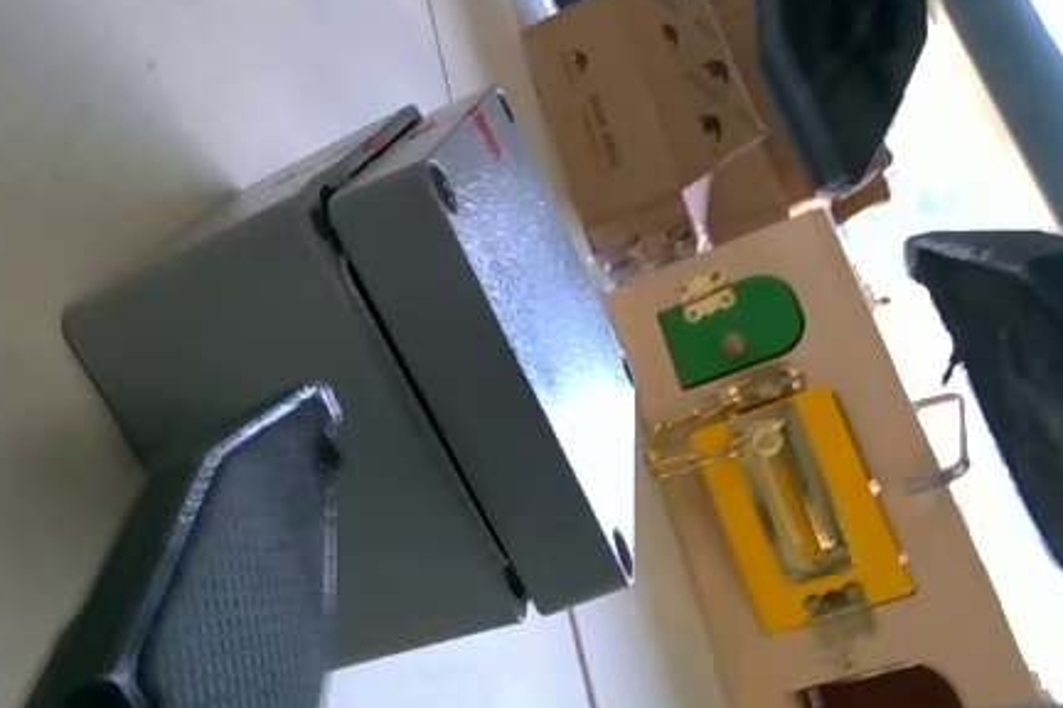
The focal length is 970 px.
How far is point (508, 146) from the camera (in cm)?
15.4
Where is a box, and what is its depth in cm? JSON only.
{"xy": [643, 97], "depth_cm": 53.8}
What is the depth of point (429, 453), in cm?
11.3
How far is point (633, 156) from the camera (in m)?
0.527
